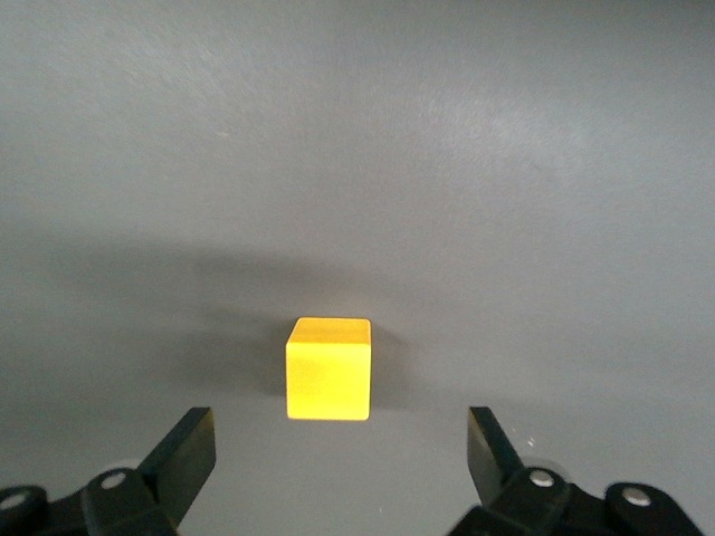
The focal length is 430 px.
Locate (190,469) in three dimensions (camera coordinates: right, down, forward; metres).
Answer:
(-0.052, 0.062, 0.132)

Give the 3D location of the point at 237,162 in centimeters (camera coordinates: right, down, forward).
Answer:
(-8.0, -7.0, 28.1)

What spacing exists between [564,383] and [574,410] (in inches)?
0.93

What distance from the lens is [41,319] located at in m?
0.301

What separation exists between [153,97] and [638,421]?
1.339ft

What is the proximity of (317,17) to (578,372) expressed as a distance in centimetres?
29.8

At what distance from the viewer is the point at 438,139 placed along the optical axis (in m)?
0.279

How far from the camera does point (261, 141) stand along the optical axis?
27.9 centimetres

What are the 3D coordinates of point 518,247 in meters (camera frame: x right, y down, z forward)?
(0.107, -0.015, 0.293)

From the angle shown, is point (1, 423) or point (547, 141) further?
point (1, 423)

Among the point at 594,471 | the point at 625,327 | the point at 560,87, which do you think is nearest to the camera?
the point at 560,87

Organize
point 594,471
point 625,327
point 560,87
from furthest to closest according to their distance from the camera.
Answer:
1. point 594,471
2. point 625,327
3. point 560,87

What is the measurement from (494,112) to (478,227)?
7.4 centimetres

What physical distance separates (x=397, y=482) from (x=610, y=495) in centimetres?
25.6

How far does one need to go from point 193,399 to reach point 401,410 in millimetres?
152

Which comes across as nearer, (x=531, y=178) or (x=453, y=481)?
(x=531, y=178)

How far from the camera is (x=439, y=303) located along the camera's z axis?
300mm

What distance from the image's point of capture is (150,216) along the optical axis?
0.287m

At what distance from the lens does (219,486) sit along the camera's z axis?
328 millimetres

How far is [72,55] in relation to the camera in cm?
26.8

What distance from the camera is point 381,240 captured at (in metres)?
0.292

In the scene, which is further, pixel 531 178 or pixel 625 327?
pixel 625 327

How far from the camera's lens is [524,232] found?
291 mm
